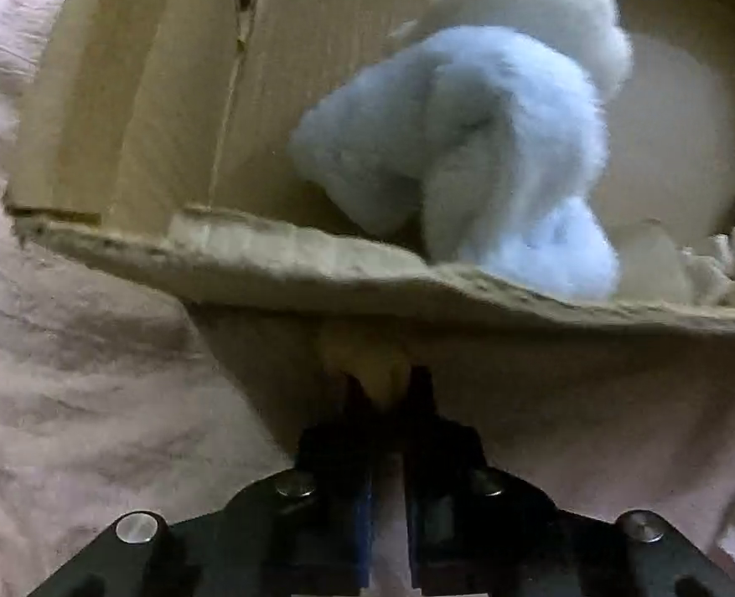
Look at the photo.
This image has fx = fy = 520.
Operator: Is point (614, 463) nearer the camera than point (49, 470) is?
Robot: No
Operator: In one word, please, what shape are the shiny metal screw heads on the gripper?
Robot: Round
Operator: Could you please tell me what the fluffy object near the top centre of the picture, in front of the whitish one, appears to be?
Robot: It appears to be a light-blue plush toy.
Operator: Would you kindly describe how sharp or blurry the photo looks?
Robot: The photo looks rather soft and slightly blurry, with little fine detail.
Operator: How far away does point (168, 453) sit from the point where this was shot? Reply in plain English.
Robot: Measured from the camera, point (168, 453) is 4.1 inches away.
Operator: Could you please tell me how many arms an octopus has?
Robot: Eight arms
